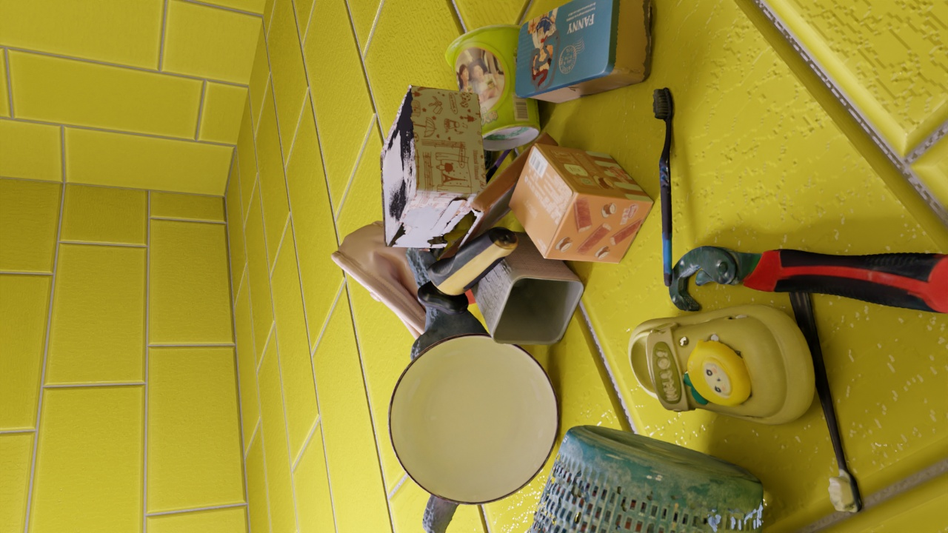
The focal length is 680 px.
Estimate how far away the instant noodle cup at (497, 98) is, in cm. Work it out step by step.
Opposite edges: (481, 27), (509, 150)
Physical size across the view ~ 15.3 cm
Apparent size = sqrt((509 - 481)**2 + (150 - 27)**2) = 126 px
Depth = focal length * physical size / apparent size = 680 * 15.3 / 126 = 82.6 cm
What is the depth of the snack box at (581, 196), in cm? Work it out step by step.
Opposite edges: (509, 202), (653, 202)
Physical size across the view ~ 14.3 cm
Apparent size = 653 - 509 = 144 px
Depth = focal length * physical size / apparent size = 680 * 14.3 / 144 = 67.5 cm
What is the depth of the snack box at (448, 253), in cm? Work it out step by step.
Opposite edges: (460, 231), (472, 304)
Physical size across the view ~ 10.2 cm
Apparent size = sqrt((472 - 460)**2 + (304 - 231)**2) = 74 px
Depth = focal length * physical size / apparent size = 680 * 10.2 / 74 = 93.7 cm
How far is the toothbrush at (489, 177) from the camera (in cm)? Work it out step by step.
Opposite edges: (499, 152), (439, 258)
Physical size across the view ~ 15.8 cm
Apparent size = sqrt((499 - 439)**2 + (258 - 152)**2) = 122 px
Depth = focal length * physical size / apparent size = 680 * 15.8 / 122 = 88.1 cm
